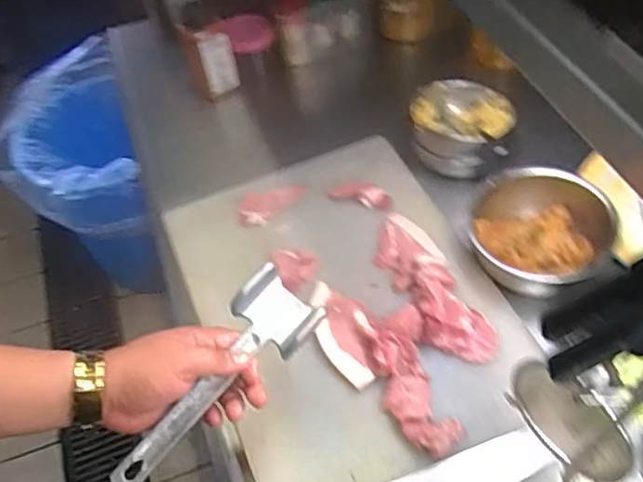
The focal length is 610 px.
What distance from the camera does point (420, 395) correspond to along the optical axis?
65.2 centimetres

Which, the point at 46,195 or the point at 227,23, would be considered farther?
the point at 46,195

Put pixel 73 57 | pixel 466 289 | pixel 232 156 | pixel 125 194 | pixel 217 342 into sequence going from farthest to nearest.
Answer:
pixel 73 57, pixel 125 194, pixel 232 156, pixel 466 289, pixel 217 342

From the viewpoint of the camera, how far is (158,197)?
131.7 centimetres

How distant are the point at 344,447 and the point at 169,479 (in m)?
1.056

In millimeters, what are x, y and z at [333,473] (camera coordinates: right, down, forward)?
(12, 238, 616)

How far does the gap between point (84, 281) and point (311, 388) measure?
159.7 cm

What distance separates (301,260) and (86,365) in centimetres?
33.8

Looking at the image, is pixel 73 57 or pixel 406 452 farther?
pixel 73 57

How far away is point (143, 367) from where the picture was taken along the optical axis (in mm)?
516

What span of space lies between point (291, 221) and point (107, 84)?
1157 mm

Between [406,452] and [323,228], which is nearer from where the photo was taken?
[406,452]

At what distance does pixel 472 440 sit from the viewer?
62.2cm

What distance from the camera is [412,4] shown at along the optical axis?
1105 millimetres

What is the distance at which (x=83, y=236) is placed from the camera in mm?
1600

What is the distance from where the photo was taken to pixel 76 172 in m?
1.532

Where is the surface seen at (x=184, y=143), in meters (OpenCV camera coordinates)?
(-0.272, -0.193, 1.220)

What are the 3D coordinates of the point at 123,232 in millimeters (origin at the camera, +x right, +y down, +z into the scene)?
(-498, -22, 1548)

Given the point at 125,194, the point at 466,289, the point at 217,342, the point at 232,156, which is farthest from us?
the point at 125,194

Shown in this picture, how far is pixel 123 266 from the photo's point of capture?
5.470 ft

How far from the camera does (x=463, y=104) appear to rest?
934mm

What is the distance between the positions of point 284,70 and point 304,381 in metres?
0.627

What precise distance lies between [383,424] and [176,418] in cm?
22.5
